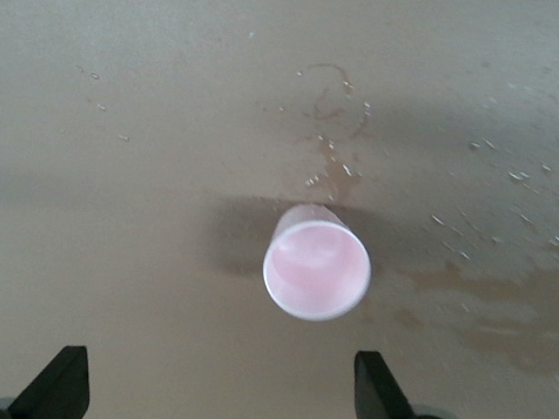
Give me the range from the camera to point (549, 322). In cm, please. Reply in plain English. Seen from the camera, point (549, 322) lies at a depth of 44.5 cm.
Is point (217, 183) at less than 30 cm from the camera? no
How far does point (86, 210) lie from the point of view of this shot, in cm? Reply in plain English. In camera coordinates, point (86, 210) has a depth of 40.3 cm.
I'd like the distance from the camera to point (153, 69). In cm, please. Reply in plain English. Seen from the camera, point (153, 69) lies at a depth of 36.8 cm.
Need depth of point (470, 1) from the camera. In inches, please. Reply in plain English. Point (470, 1) sits 14.1 in from the camera.
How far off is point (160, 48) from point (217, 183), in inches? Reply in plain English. Point (217, 183) and point (160, 48) are 4.8 in apart.
